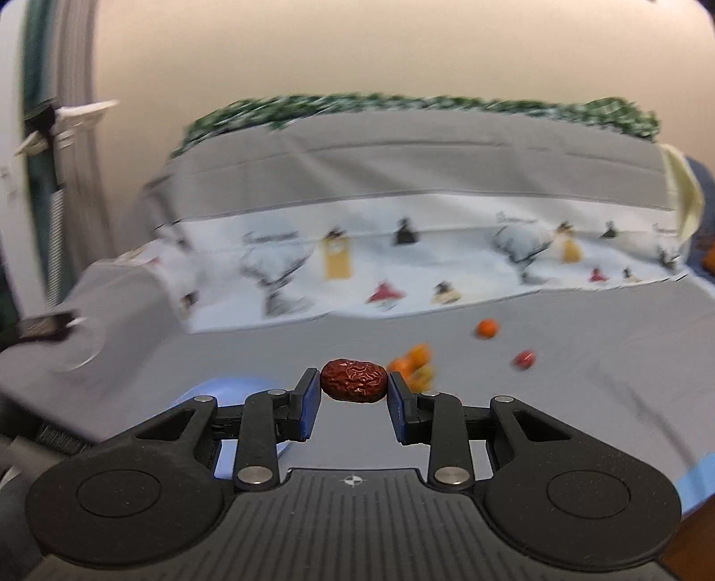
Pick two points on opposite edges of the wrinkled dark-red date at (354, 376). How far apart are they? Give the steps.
Real span ≈ 1.7 cm
Opposite edges: (351, 402), (356, 360)
Span in pixels = √((356 - 351)² + (402 - 360)²) = 42 px
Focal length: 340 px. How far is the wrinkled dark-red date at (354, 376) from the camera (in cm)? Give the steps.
Depth = focal length · real span / span in pixels = 340 · 1.7 / 42 = 13.8 cm
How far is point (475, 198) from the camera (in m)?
0.73
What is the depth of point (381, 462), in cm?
36.2
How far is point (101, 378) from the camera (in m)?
0.39
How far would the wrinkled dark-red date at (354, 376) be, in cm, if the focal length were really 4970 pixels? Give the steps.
Depth = focal length · real span / span in pixels = 4970 · 1.7 / 42 = 201.2 cm
